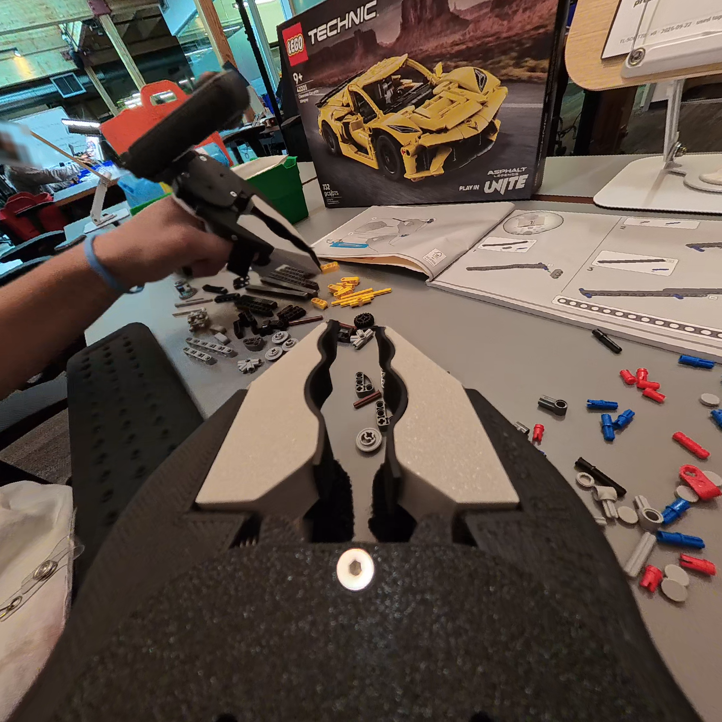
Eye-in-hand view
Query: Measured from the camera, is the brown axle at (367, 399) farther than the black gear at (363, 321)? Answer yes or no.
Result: no
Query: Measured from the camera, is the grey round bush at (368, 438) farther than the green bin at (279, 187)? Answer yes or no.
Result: no
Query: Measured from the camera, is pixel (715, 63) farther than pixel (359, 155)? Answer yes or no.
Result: no
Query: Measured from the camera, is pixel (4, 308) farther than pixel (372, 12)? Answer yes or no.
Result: no
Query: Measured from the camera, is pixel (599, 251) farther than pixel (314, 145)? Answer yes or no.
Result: no
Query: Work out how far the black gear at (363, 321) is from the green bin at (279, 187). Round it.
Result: 16 inches
